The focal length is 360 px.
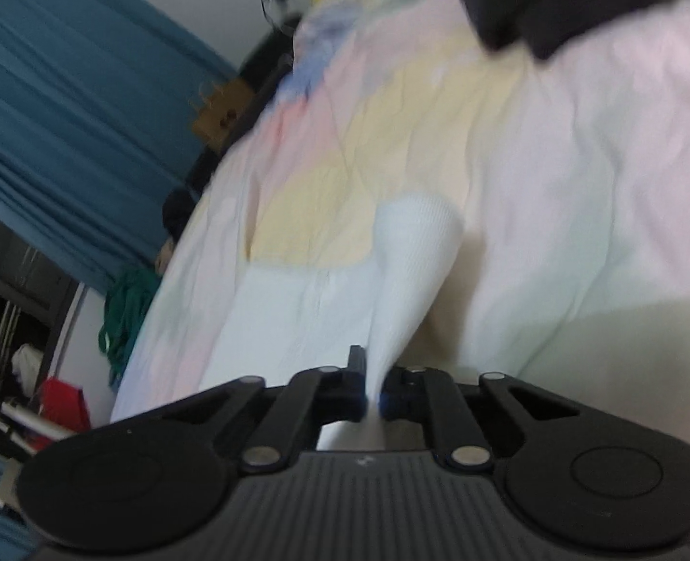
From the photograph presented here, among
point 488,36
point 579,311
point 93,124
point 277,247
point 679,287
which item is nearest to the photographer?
point 679,287

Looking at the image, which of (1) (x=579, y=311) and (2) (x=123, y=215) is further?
(2) (x=123, y=215)

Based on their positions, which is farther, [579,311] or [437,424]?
[579,311]

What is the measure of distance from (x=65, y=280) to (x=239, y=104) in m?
1.251

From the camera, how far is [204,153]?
5.502ft

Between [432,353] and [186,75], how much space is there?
2079 millimetres

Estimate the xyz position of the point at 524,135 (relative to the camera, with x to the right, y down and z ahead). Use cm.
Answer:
(10.4, -8.5, 18.0)

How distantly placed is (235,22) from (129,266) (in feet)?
4.292

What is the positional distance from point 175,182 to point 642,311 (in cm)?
188.4

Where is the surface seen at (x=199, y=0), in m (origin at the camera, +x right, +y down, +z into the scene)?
(-0.765, -1.394, 1.302)

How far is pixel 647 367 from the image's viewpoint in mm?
92

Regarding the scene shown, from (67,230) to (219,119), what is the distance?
35.45 inches

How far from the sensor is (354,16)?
55.0cm

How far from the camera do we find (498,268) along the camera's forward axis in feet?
0.523

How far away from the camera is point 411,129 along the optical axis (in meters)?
0.267

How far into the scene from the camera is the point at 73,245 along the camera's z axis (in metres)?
1.317

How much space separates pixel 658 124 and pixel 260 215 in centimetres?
37.8

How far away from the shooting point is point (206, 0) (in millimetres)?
1296

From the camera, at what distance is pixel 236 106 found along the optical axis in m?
1.566

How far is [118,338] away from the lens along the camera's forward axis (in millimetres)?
1202

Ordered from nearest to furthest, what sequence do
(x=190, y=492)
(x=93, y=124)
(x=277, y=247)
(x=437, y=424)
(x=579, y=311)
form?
(x=190, y=492) < (x=437, y=424) < (x=579, y=311) < (x=277, y=247) < (x=93, y=124)

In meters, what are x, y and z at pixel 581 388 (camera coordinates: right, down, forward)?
(0.088, 0.041, 0.110)

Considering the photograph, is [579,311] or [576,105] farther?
[576,105]
